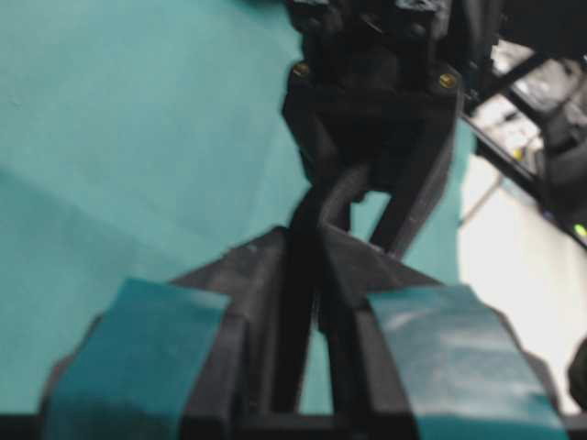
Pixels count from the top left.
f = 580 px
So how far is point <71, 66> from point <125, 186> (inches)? Estimated: 3.8 in.
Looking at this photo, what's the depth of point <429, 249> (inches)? The camera is 22.9 in from point <429, 249>.
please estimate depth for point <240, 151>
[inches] Its depth is about 18.5 in.
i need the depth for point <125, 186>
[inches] 15.0 in from the camera.
